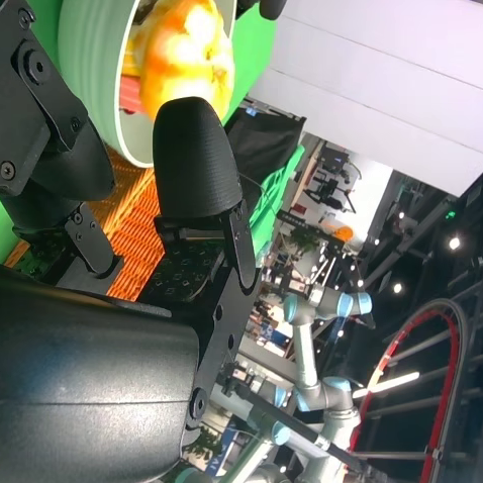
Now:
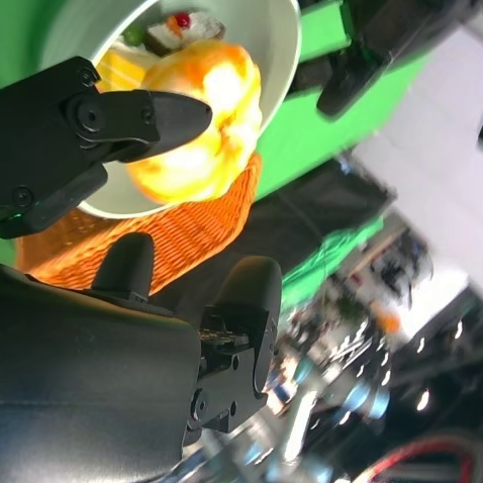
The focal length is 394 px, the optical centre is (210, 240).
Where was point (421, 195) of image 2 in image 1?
[324, 108]
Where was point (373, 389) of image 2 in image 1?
[354, 293]
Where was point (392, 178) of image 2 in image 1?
[294, 105]
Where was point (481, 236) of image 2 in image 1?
[387, 123]
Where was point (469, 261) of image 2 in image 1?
[386, 149]
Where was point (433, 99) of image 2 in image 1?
[299, 17]
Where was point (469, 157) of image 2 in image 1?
[350, 57]
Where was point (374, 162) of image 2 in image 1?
[271, 95]
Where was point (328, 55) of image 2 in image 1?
hidden
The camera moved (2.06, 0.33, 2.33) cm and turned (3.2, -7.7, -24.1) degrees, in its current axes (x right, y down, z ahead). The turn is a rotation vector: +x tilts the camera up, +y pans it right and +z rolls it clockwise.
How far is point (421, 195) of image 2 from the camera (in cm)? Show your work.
In image 1: (324, 108)
Lens distortion: small
Without the rotation = (324, 108) rotated by (-3.2, 7.7, 24.1) degrees = (423, 196)
Parallax in x = 423 - 421 = 2 px, too small to triangulate
Depth ≈ 259.8 cm
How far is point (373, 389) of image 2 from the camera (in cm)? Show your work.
In image 1: (354, 293)
Lens distortion: small
Without the rotation = (354, 293) rotated by (-3.2, 7.7, 24.1) degrees = (376, 388)
Parallax in x = 376 - 373 = 3 px, too small to triangulate
Depth ≈ 119.3 cm
